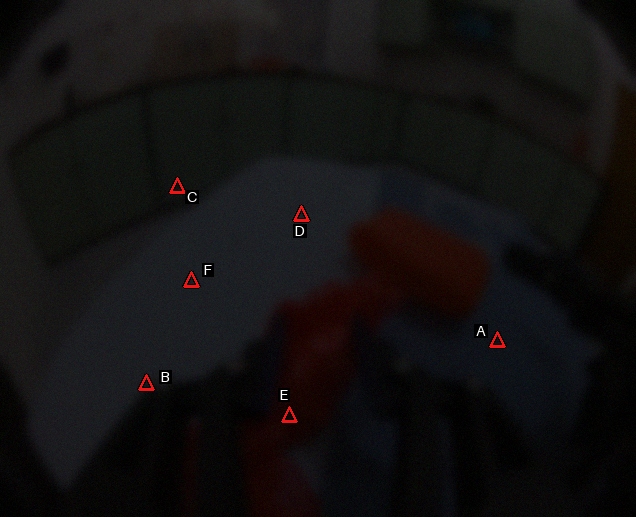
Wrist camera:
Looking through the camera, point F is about 0.199 metres away.
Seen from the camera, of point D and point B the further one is point D.
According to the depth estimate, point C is 1.233 metres from the camera.
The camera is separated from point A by 0.161 metres.
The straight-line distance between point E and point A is 0.182 metres.
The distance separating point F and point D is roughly 0.153 metres.
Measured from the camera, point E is 0.091 metres away.
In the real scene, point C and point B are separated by 1.417 metres, point to point.
